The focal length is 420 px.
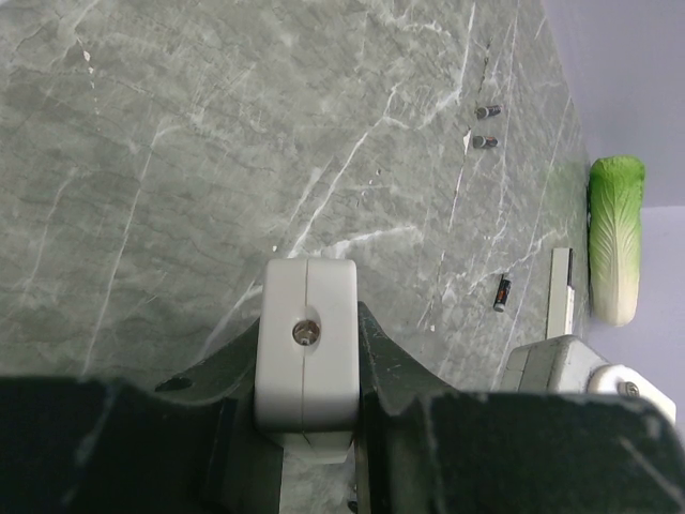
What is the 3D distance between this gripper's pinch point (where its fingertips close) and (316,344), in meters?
0.062

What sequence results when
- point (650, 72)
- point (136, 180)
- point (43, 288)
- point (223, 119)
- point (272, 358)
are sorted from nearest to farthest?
point (272, 358) < point (43, 288) < point (136, 180) < point (223, 119) < point (650, 72)

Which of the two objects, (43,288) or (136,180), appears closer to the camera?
(43,288)

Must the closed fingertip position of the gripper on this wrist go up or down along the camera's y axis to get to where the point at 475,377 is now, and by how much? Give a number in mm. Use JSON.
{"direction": "down", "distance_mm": 89}

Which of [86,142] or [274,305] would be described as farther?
[86,142]

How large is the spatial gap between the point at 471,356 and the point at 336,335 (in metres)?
0.312

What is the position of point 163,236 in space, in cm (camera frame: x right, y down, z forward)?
(-6.7, -0.9, 15.6)

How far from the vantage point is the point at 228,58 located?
0.176 m

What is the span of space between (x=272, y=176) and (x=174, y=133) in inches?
1.93

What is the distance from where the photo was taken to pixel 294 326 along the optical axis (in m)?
0.090

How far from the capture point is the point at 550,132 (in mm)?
554

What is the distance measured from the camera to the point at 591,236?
737 millimetres

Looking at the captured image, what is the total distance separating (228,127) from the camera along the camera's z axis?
0.177 meters

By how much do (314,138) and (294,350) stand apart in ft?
0.502

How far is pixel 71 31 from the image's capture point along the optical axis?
0.132m

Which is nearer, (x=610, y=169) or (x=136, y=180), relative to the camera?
(x=136, y=180)

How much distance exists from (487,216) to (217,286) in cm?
29.3

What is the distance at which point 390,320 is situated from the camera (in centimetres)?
27.2

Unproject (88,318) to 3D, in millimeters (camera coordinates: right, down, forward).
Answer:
(-84, 19, 137)

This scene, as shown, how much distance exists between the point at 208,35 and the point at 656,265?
0.908 meters

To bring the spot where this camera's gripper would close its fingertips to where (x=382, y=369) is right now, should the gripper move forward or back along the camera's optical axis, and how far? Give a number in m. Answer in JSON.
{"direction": "back", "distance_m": 0.060}

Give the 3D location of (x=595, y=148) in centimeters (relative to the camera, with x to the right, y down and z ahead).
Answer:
(46.1, -20.2, 75.2)

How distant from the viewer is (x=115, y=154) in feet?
0.468

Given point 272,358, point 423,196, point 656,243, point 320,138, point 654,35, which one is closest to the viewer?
point 272,358

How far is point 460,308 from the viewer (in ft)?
1.152

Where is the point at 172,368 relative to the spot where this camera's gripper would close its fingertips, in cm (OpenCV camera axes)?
(-5.9, 2.4, 1.1)

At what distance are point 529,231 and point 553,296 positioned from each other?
120mm
